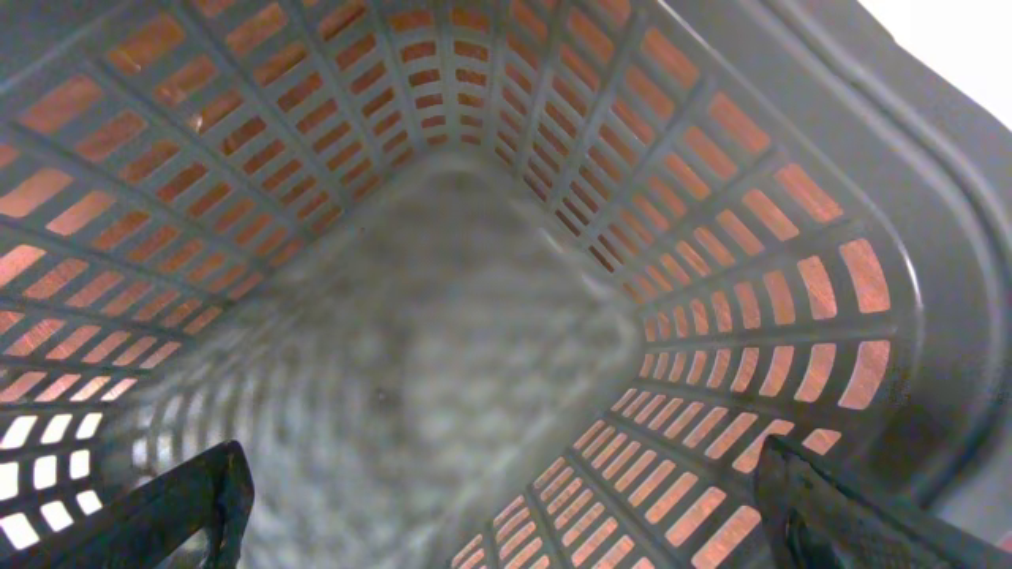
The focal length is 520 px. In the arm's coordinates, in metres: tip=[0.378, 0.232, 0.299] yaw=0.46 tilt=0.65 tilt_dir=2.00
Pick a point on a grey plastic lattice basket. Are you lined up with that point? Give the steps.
Grey plastic lattice basket: at (422, 239)
Spot straight below the gripper: (495, 408)
Gap right in the picture ≈ -0.057 m
Gap up in the picture ≈ 0.125 m
Picture right, in the arm's axes = (cos(yaw), sin(yaw)) = (cos(0.46), sin(0.46)) = (0.896, 0.444)
Picture up, in the arm's axes = (-sin(yaw), cos(yaw)) = (-0.444, 0.896)
Move = gap right × picture right + gap up × picture up = -0.057 × (0.896, 0.444) + 0.125 × (-0.444, 0.896) = (-0.107, 0.087) m
Goal = tip + move = (0.378, 0.232) + (-0.107, 0.087) = (0.271, 0.319) m
Length of the move = √((-0.107)² + 0.087²) = 0.138 m
Lined up (within 0.02 m)? 0.138 ≥ 0.02, so no
